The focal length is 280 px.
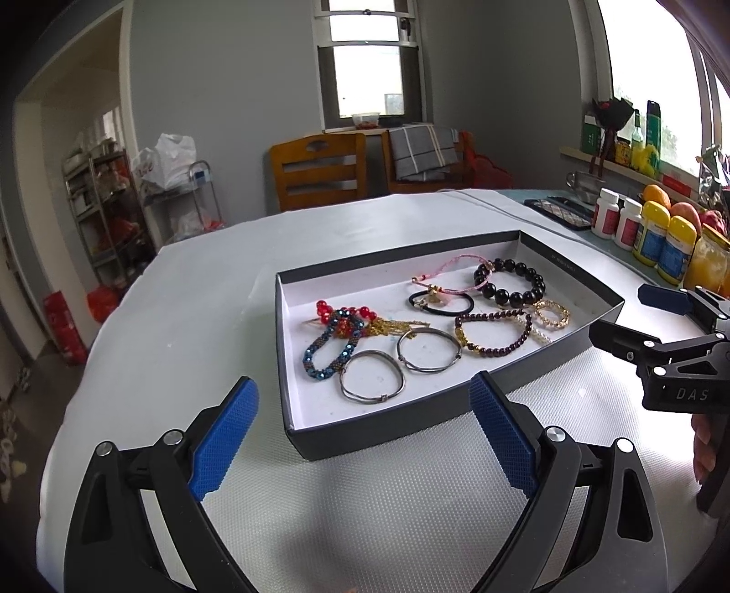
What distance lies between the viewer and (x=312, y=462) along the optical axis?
0.484ft

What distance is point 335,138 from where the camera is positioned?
1.048m

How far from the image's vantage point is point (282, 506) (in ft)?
0.406

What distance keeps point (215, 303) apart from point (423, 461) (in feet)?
0.910

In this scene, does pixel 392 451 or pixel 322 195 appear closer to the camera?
pixel 392 451

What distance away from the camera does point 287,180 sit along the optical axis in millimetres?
1115

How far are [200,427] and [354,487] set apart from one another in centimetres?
10.1

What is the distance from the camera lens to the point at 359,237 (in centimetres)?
41.2

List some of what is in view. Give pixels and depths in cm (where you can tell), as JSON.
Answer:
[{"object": "blue bead bracelet", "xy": [329, 349]}, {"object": "pink cord", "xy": [450, 273]}, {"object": "dark red bead bracelet", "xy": [495, 333]}, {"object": "dark grey shallow box", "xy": [411, 424], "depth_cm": 15.0}, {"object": "black bead bracelet", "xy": [511, 280]}, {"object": "gold ring clip", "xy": [552, 314]}]

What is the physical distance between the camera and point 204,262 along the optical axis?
396mm

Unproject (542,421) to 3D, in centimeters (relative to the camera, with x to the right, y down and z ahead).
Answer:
(12.1, 8.1, 15.0)

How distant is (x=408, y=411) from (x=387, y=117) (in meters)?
1.353

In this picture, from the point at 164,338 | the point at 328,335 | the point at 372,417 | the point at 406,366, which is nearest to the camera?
the point at 372,417

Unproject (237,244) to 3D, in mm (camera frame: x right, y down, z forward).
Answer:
(-219, -98, 443)

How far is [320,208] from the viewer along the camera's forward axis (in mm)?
555

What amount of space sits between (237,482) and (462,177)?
1310 millimetres

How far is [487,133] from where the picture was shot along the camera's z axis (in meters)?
1.134
